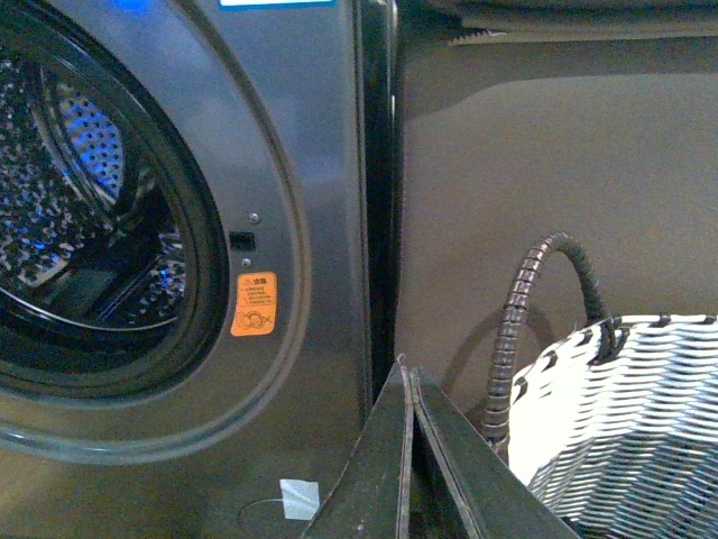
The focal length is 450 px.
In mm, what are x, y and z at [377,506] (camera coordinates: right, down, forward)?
(2, 32, 61)

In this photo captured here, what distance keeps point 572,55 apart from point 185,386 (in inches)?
15.73

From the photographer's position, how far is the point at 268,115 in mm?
275

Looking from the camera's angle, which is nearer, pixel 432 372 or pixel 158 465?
pixel 432 372

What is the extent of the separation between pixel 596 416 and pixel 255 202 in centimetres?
30.4

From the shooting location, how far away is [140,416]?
1.444 ft

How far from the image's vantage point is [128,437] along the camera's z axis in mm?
458

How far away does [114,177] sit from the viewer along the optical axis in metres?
0.799

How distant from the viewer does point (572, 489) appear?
0.406 meters

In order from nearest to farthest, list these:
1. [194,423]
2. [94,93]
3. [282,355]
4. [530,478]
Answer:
[94,93] → [530,478] → [282,355] → [194,423]

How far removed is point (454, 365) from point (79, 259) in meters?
0.645

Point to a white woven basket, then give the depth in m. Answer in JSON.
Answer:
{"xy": [628, 427], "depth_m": 0.362}

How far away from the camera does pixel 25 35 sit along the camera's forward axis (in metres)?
0.269

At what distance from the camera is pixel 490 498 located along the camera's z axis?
0.203ft

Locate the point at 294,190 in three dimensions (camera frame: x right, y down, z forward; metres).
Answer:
(-0.043, -0.057, 0.300)

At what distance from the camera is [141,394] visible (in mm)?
432

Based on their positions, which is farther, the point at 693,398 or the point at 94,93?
the point at 693,398

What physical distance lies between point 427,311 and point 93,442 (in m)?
0.380
